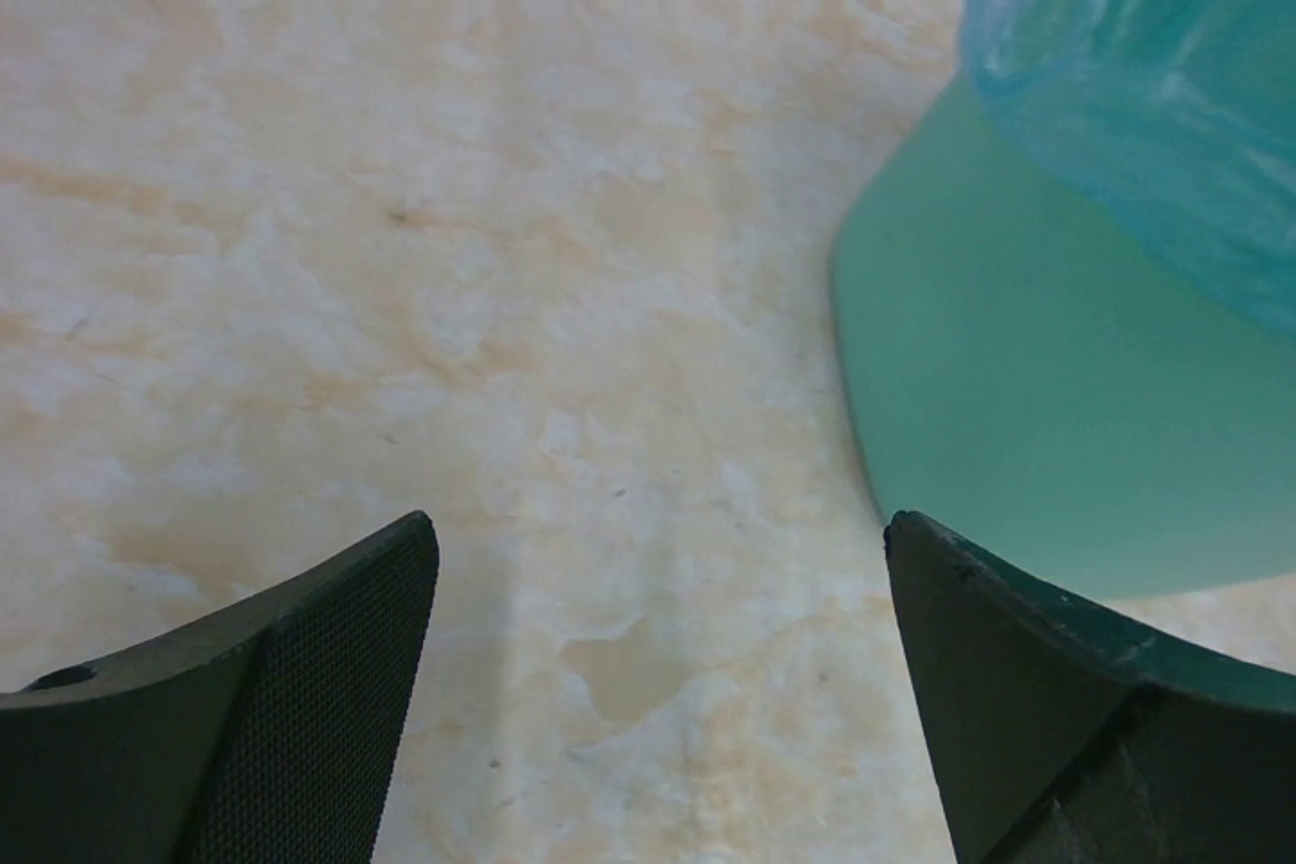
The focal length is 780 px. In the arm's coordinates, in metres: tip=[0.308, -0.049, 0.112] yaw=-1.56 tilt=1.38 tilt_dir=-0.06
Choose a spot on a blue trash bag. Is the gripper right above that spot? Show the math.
Blue trash bag: pixel (1214, 108)
Going straight down, the gripper lands at: (544, 643)
Error right in the picture ≈ 0.088 m
Error up in the picture ≈ 0.074 m
Picture right, in the arm's axes = (cos(yaw), sin(yaw)) = (cos(-1.56), sin(-1.56)) = (0.011, -1.000)
Picture up, in the arm's axes = (-sin(yaw), cos(yaw)) = (1.000, 0.011)
Move = error right * picture right + error up * picture up = 0.088 * (0.011, -1.000) + 0.074 * (1.000, 0.011) = (0.075, -0.087) m
New position = tip + move = (0.308, -0.049) + (0.075, -0.087) = (0.383, -0.136) m
Distance to move = sqrt(0.075^2 + (-0.087)^2) = 0.115 m
Lined up (within 0.02 m)? 0.115 >= 0.02, so no
